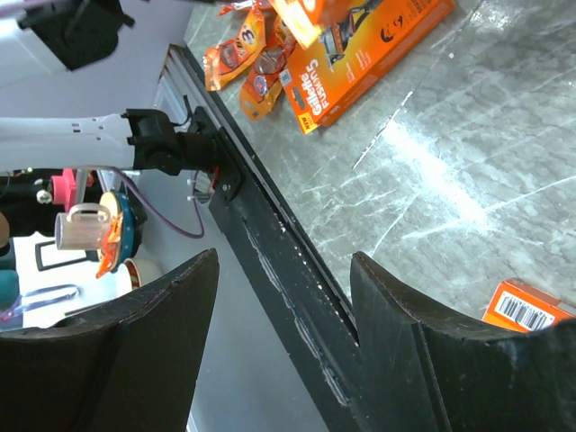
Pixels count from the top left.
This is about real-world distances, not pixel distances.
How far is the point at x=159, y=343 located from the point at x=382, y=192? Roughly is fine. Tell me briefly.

~32 cm

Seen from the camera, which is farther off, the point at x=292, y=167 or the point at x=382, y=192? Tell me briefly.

The point at x=292, y=167, by depth.

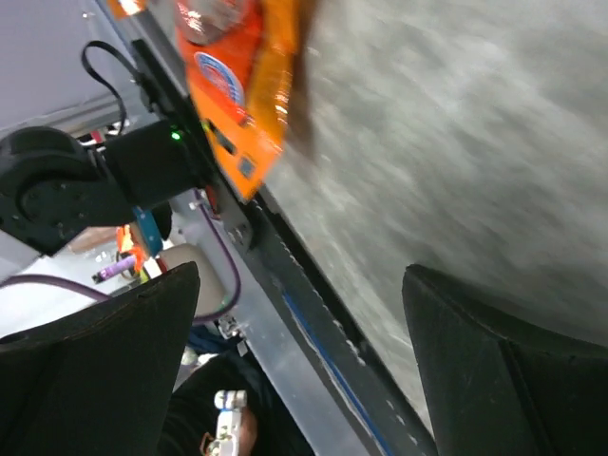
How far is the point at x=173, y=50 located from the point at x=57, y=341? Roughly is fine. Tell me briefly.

~25 cm

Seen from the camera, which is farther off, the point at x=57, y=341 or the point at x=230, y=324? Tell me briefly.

The point at x=230, y=324, by depth.

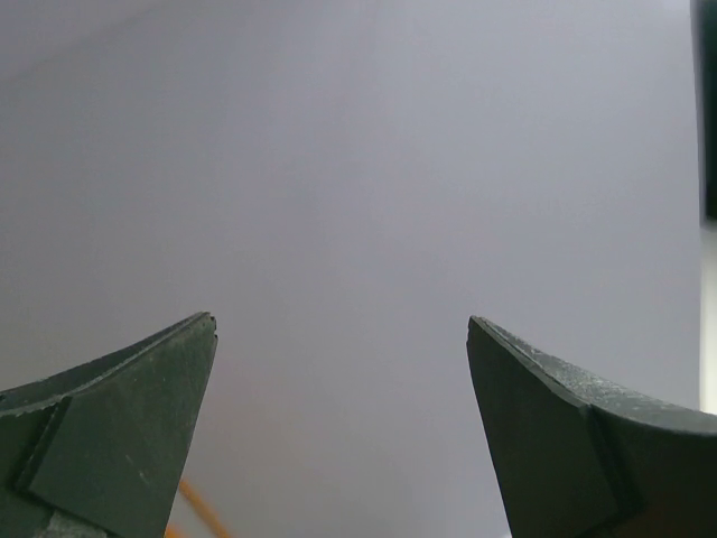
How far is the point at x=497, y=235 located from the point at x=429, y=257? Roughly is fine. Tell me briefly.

~8 cm

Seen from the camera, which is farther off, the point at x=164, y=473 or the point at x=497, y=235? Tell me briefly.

The point at x=497, y=235, by depth.

